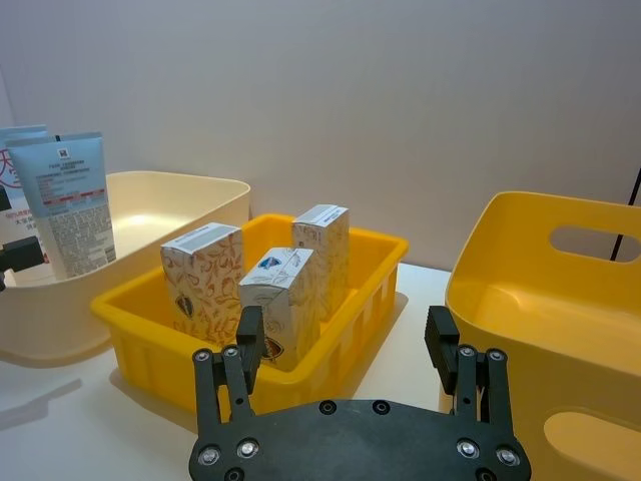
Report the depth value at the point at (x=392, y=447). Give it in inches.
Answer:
The range from the camera to the point at (x=392, y=447) is 4.1 inches.
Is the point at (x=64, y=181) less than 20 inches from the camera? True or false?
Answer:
true
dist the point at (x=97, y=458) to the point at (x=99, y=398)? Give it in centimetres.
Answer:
The distance separating the point at (x=97, y=458) and the point at (x=99, y=398) is roughly 5.5 centimetres.
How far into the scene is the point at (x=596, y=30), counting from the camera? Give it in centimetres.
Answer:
The point at (x=596, y=30) lies at roughly 36.8 centimetres from the camera.
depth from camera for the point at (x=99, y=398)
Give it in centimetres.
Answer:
The camera sees the point at (x=99, y=398) at a depth of 29.6 centimetres.
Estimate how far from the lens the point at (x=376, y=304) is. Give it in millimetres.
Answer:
Looking through the camera, the point at (x=376, y=304) is about 356 millimetres away.
